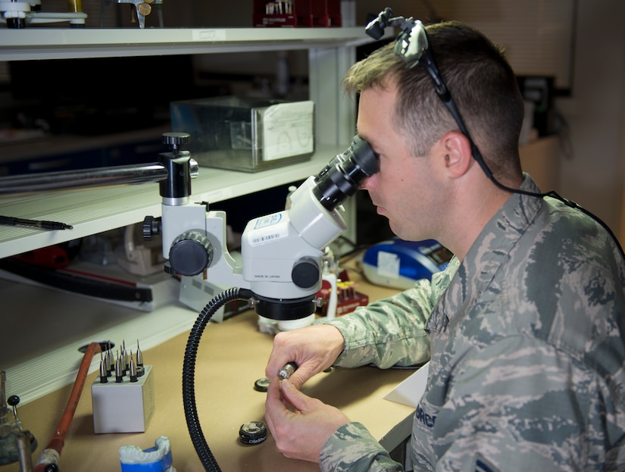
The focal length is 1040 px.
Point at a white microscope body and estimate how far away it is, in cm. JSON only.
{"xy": [267, 236], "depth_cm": 129.4}
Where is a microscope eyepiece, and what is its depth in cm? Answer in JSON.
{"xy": [345, 173], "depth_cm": 126.1}
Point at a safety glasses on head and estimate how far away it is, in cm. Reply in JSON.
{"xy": [425, 58], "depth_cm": 123.4}
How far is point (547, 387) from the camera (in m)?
1.125
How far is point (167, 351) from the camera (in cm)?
165.9
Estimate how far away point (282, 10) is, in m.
1.840
